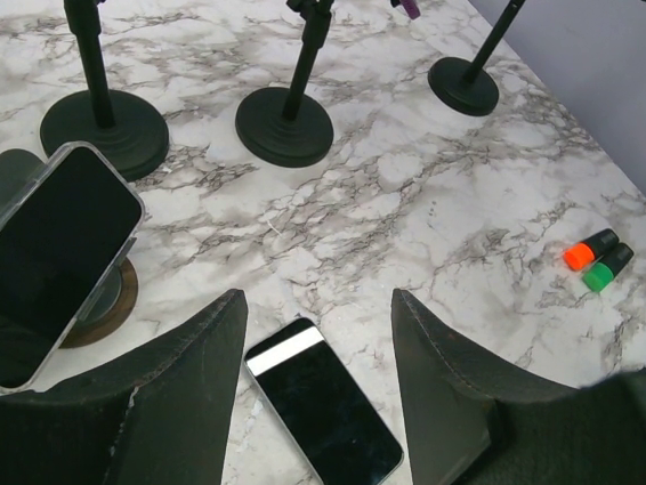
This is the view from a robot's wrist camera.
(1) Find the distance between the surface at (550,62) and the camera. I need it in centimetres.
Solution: around 75.3 centimeters
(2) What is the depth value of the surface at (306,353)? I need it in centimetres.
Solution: around 37.9 centimeters
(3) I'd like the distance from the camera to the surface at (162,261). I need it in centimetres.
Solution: around 39.6 centimeters
